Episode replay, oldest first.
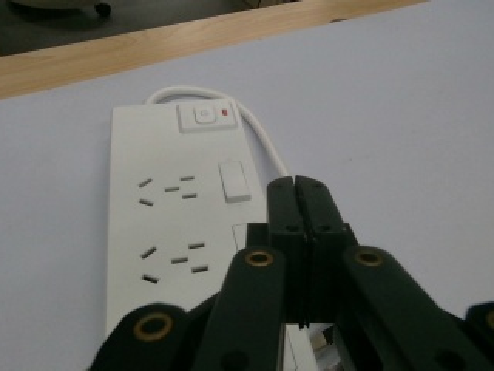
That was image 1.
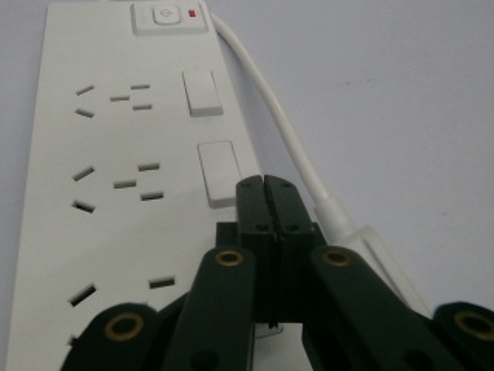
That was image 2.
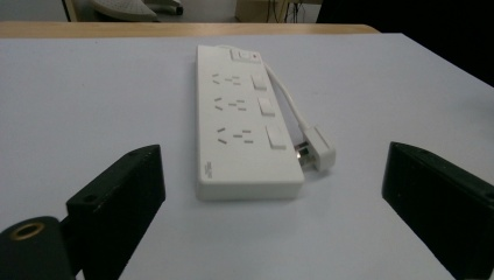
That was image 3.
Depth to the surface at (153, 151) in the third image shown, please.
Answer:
89 mm
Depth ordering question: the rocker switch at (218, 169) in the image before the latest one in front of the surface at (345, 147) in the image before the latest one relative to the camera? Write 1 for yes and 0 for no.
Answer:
1
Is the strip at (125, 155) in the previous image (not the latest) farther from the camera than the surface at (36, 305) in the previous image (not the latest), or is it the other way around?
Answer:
the strip at (125, 155) in the previous image (not the latest)
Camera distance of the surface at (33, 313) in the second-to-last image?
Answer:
92 mm
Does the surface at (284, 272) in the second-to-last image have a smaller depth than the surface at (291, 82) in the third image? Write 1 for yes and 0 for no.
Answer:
1
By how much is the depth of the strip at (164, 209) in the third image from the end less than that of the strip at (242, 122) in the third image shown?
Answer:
57 mm
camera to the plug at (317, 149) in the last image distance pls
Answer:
226 mm
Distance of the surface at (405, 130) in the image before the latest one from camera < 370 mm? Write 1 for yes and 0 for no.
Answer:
1
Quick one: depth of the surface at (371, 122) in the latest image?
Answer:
327 mm
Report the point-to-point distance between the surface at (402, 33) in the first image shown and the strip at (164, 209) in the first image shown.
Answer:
353 mm
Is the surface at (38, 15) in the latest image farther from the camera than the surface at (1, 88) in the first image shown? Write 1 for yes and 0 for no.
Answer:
1
